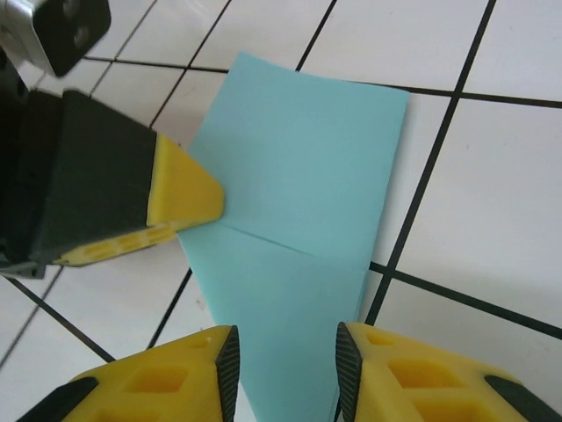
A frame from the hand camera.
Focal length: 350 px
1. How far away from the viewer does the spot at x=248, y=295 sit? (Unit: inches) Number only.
6
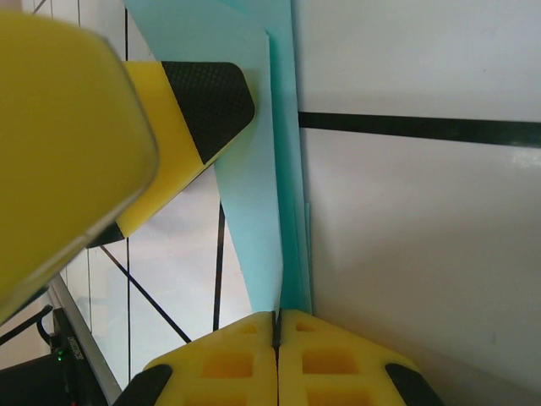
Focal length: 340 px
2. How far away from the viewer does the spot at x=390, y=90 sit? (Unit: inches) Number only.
3
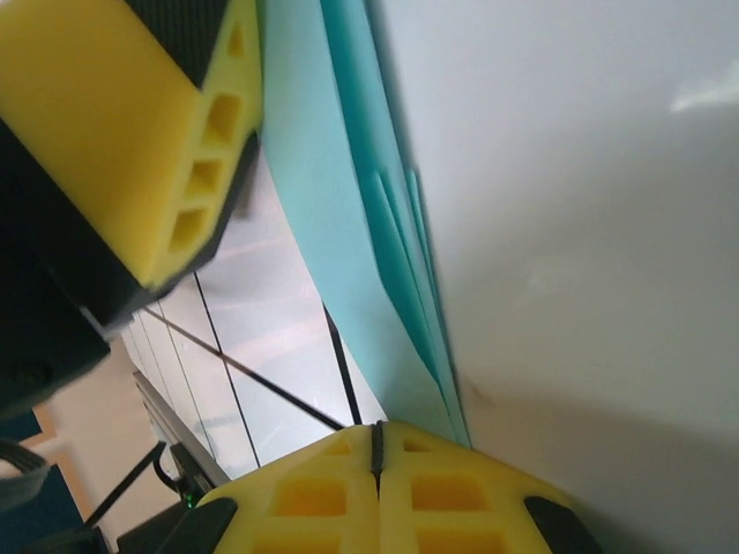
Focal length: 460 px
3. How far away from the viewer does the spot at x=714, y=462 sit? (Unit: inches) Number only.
2
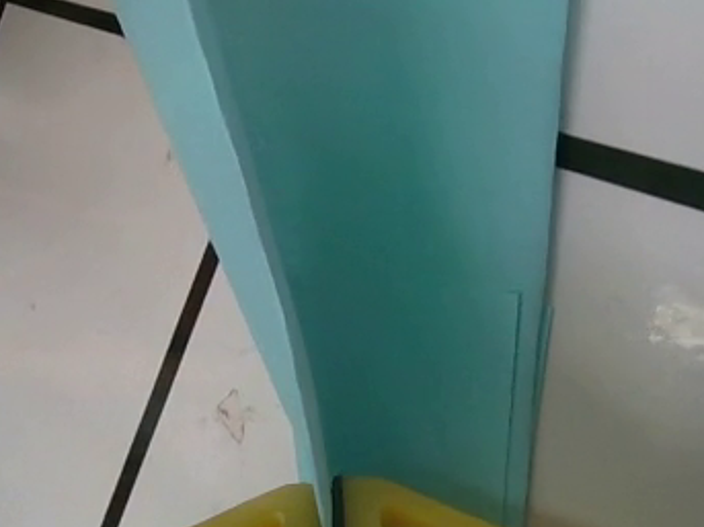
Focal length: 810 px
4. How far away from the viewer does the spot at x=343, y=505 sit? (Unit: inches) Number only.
3
